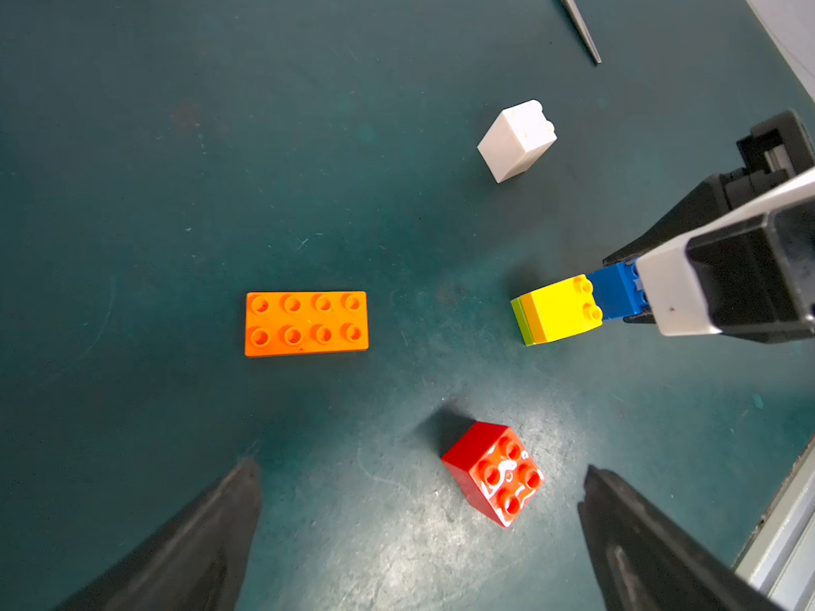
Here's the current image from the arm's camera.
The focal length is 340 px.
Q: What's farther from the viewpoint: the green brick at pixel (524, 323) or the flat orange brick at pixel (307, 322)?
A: green brick
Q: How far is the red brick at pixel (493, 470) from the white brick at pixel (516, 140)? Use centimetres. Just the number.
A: 19.1
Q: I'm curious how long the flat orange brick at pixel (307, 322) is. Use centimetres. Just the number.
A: 6.3
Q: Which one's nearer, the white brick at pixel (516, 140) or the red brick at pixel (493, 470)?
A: red brick
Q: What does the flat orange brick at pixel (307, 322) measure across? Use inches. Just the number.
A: 1.2
